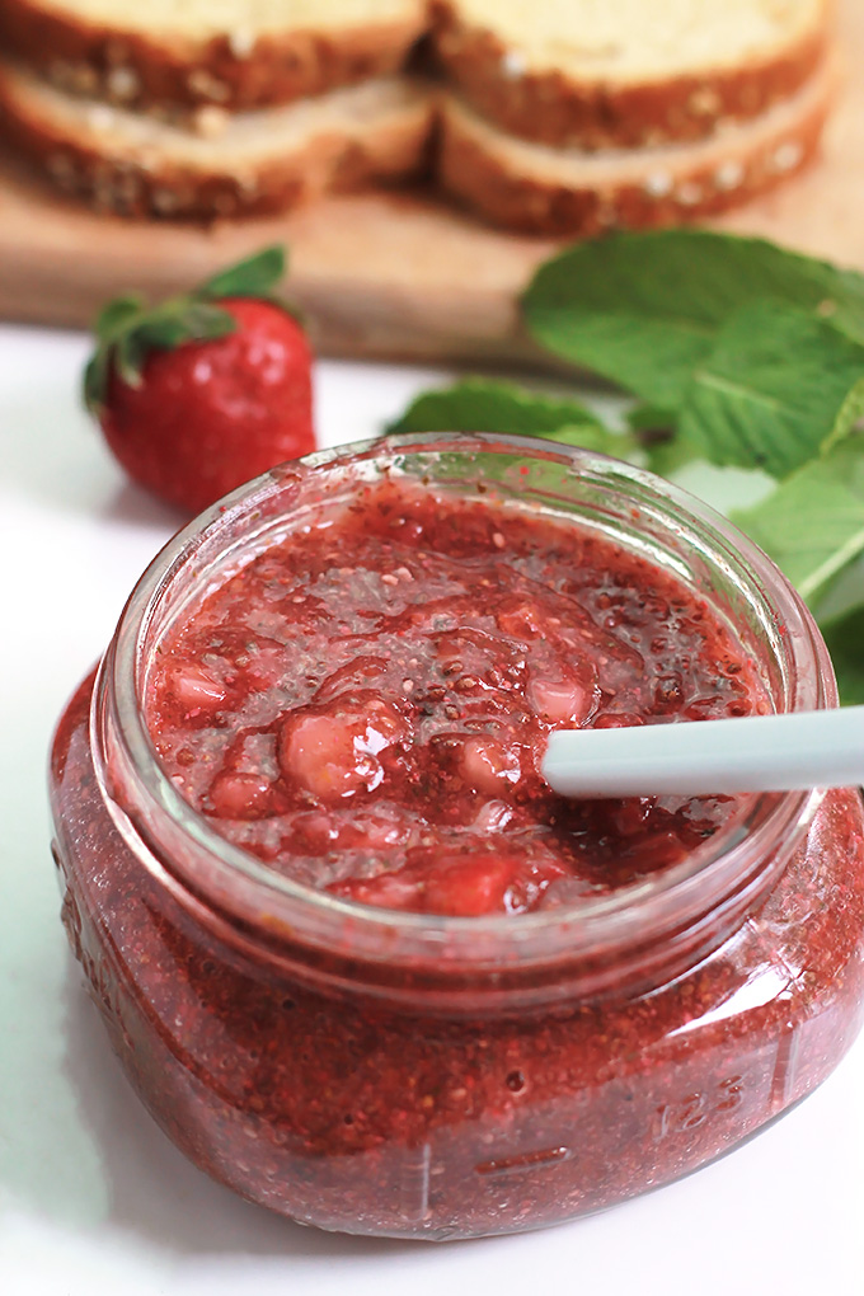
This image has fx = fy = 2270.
- How wide do my fingers need to spread to hold the jar rim, in inches?
- 3.5 in
- Looking at the picture, what's the actual width of the fresh strawberry, in inches?
- 1.6 in
- Which is farther from the spot the photo was taken from, the fresh strawberry or the glossy jam at pixel <437, 707>?
- The fresh strawberry
- Depth check: which is nearer the camera, the green mint leaf at pixel <488, 409> or the jar rim?
- The jar rim
